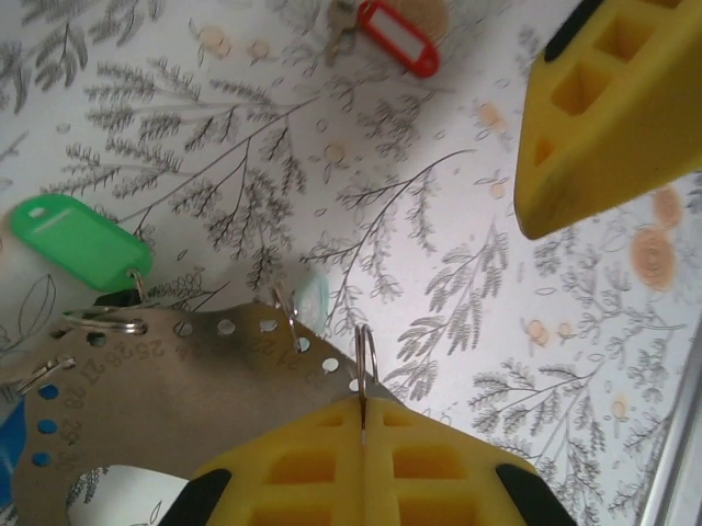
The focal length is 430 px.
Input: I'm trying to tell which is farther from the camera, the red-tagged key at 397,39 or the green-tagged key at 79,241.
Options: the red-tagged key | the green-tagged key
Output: the red-tagged key
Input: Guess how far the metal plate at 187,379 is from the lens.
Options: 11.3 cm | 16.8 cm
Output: 11.3 cm
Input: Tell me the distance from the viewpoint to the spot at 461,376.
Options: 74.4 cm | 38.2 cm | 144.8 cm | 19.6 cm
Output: 19.6 cm
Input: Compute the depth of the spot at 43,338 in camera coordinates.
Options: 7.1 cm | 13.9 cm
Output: 13.9 cm
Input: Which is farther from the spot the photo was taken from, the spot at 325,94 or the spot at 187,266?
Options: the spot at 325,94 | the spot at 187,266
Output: the spot at 325,94
